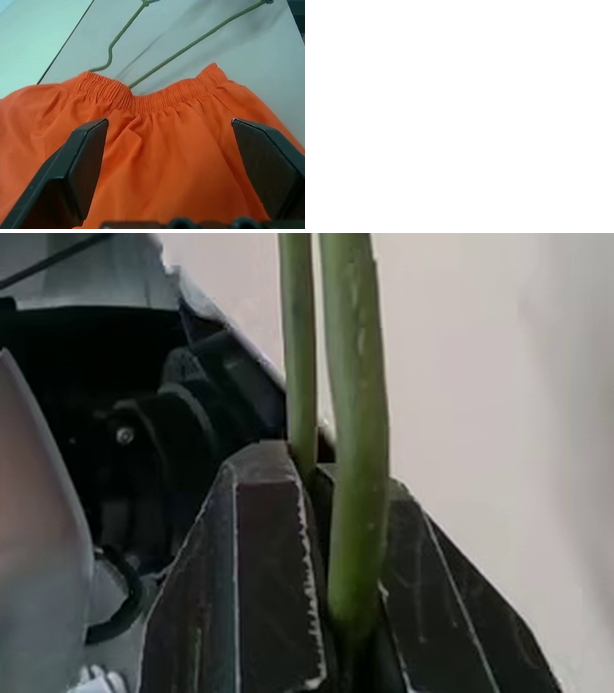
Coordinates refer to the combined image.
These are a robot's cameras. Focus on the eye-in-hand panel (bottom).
Tell me the distance from the viewpoint to the point at (473, 397).
approximately 13.5 centimeters
Checking: how far is the point at (357, 599) from my camera right now?
approximately 6.6 centimeters
From where this photo was taken, how far away is the point at (526, 407)?
approximately 12.7 centimeters
What's the 3D distance the point at (228, 266) to the point at (190, 465)?
approximately 17.2 centimeters
how far is the point at (473, 397) from the point at (357, 599) in real life
approximately 7.7 centimeters
Quick one: depth of the point at (228, 266)?
approximately 19.6 centimeters
Less than 30 centimeters from the camera: is that where the point at (190, 465) is?
no
